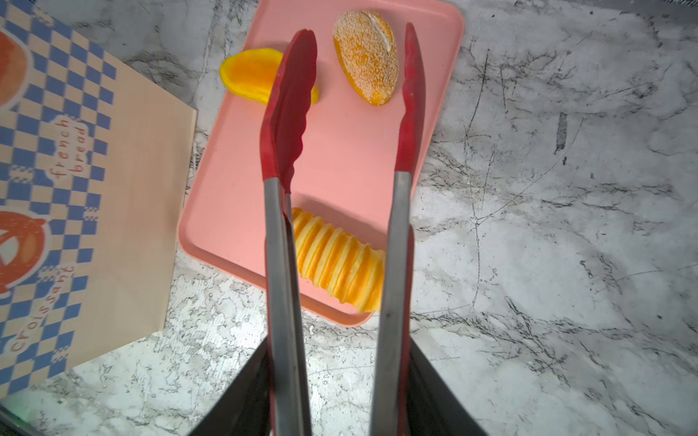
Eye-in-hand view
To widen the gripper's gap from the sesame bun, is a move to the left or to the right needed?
left
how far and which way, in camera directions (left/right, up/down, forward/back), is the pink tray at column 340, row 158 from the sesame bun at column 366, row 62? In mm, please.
28 to the left, 89 down, 41 forward
